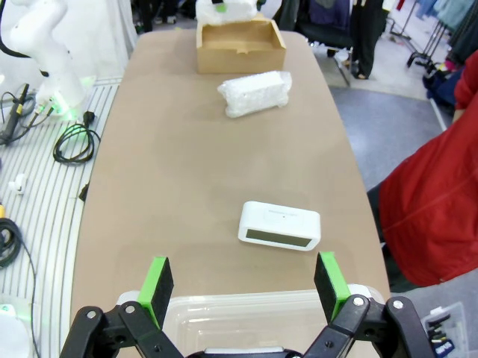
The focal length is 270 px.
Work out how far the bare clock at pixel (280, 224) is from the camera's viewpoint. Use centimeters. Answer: 43.0
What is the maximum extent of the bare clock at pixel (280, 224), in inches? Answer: 5.3
